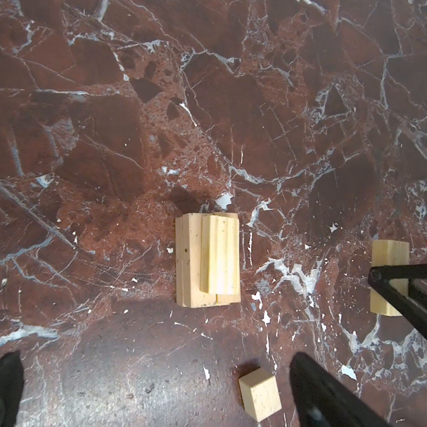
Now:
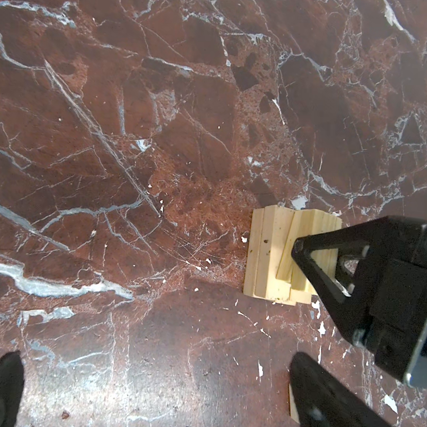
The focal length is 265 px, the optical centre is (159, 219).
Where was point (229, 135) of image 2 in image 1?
[138, 149]
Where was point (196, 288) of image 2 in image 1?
[125, 310]
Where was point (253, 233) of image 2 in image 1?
[178, 242]
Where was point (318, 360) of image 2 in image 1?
[266, 349]
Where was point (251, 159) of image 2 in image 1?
[166, 168]
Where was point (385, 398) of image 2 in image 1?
[342, 368]
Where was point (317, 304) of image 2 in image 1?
[257, 295]
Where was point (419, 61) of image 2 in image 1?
[333, 30]
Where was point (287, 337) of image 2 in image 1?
[230, 334]
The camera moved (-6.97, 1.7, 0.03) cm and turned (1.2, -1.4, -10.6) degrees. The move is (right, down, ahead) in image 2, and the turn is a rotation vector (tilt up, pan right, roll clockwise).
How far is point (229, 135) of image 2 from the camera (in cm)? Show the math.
Same point in image 1: (138, 149)
Lens distortion: small, but non-square pixels can throw off triangulation
Depth by eye ≈ 25.2 cm
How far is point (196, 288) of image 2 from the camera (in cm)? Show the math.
Same point in image 1: (125, 310)
Lens distortion: small, but non-square pixels can throw off triangulation
Depth by eye ≈ 22.9 cm
